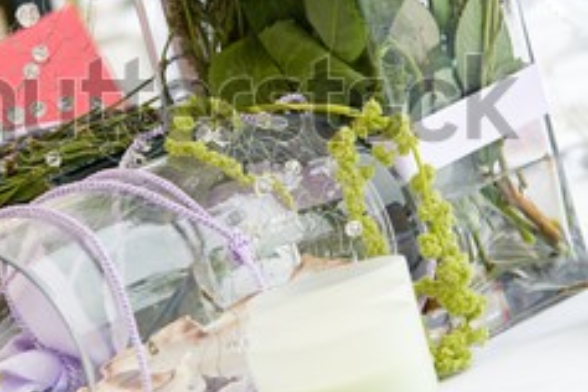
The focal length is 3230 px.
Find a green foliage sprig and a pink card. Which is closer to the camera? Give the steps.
Green foliage sprig: at (373, 236), depth: about 128.5 cm
Pink card: at (35, 75), depth: about 146.7 cm
Comparison: 128.5 < 146.7
Closer: green foliage sprig
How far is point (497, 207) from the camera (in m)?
1.368
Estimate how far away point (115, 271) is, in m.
1.224
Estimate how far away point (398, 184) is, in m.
1.324
